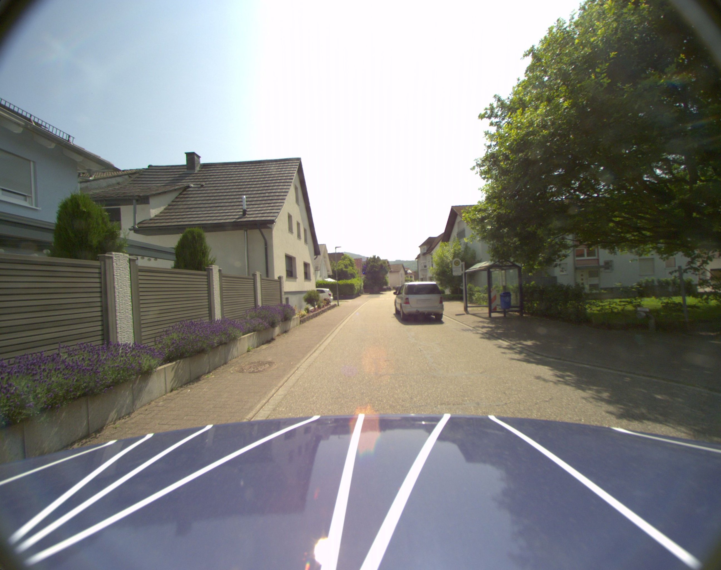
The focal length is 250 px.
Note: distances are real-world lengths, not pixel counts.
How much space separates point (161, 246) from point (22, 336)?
10584mm

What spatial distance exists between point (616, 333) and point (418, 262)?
42.0m

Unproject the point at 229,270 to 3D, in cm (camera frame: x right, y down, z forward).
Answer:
(-600, -77, 1146)

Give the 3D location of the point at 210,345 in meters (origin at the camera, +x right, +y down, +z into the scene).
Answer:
(-2.77, 1.05, 4.61)

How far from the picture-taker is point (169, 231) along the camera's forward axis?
1087 cm

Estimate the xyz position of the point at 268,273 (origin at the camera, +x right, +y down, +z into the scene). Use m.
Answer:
(-4.21, -0.64, 11.44)

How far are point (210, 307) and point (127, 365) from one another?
2.85 metres

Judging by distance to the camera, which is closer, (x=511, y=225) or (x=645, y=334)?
(x=645, y=334)

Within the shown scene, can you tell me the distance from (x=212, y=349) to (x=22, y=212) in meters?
7.15

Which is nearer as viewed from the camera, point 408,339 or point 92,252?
point 92,252

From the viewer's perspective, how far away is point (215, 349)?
187 inches

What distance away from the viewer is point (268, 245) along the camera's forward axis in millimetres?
11405

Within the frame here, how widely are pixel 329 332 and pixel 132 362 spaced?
264 inches

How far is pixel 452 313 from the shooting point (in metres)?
14.4

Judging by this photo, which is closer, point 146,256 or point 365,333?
point 146,256

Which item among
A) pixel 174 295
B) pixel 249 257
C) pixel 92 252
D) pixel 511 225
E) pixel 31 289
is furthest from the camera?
pixel 249 257

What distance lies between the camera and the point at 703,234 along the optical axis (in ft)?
26.7

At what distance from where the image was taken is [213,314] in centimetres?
601

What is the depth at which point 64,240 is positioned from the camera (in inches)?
135

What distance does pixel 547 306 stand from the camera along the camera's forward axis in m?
10.1

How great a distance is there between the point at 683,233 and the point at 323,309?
55.6 ft

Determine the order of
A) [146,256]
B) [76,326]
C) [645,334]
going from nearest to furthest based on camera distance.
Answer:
[76,326] < [146,256] < [645,334]

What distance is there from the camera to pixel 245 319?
7322mm
